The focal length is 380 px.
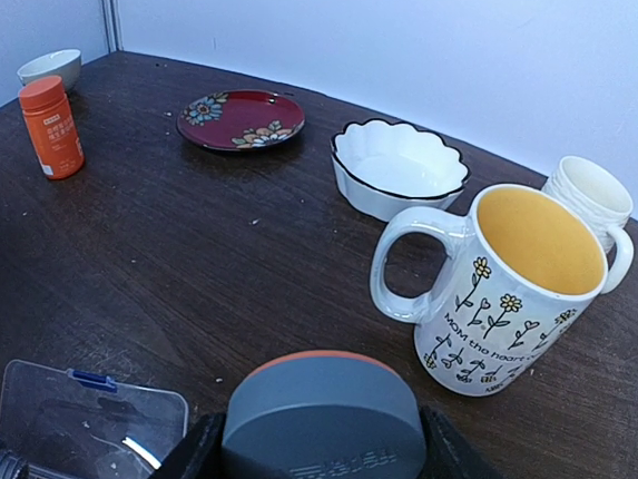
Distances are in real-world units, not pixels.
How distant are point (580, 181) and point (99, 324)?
455 mm

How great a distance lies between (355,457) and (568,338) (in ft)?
0.940

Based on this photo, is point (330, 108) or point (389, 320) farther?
point (330, 108)

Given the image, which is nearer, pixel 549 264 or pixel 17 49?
pixel 549 264

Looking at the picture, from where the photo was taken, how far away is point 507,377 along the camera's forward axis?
0.205 metres

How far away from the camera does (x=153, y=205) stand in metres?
0.339

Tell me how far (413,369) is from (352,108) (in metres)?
0.389

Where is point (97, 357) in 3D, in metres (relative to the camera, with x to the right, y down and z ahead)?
(-0.156, 0.084, 0.226)

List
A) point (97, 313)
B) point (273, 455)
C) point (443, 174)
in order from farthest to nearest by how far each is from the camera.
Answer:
point (443, 174)
point (97, 313)
point (273, 455)

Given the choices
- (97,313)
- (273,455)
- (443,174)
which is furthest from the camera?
(443,174)

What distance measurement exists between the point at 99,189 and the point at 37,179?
101 mm

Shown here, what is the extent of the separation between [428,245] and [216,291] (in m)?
0.189

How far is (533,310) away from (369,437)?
0.124 metres

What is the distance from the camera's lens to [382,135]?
404 millimetres

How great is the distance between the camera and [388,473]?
7.9 centimetres

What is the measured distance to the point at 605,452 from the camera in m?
0.196

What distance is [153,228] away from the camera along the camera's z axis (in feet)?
1.044

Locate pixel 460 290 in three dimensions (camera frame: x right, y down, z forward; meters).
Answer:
(0.075, 0.027, 0.191)

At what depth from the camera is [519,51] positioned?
15.81 inches

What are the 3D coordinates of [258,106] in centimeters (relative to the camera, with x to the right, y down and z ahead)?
(-8.0, -17.6, 47.5)

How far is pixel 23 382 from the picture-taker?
0.644 ft

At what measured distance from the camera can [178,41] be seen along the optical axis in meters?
0.635
